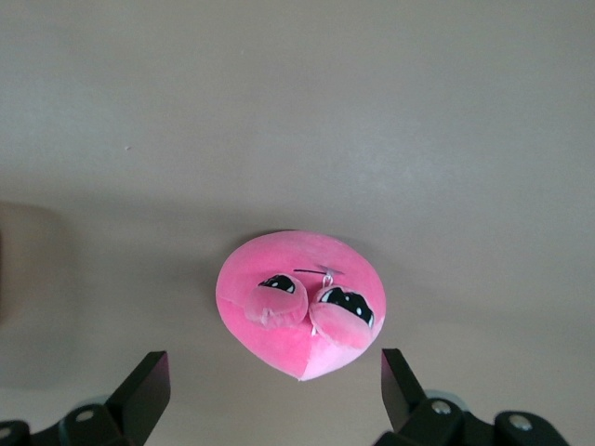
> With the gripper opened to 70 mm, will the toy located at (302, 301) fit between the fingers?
No
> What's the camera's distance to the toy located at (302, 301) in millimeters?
289
